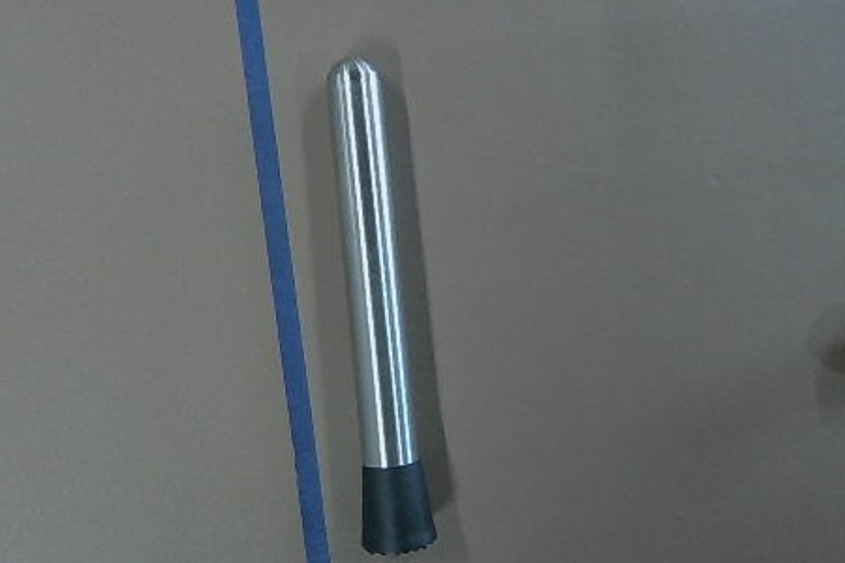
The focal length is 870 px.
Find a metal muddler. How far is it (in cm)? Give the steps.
Location: (399, 522)
Endpoints: (363, 61), (400, 552)
Span in pixels = √((400 − 363)² + (552 − 61)²) = 492 px
Actual span ≈ 20.8 cm
Distance = focal length × actual span ÷ span in pixels = 870 × 20.8 ÷ 492 = 36.8 cm
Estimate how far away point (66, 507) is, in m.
0.366
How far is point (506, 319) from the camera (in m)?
0.396
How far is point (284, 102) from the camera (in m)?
0.384
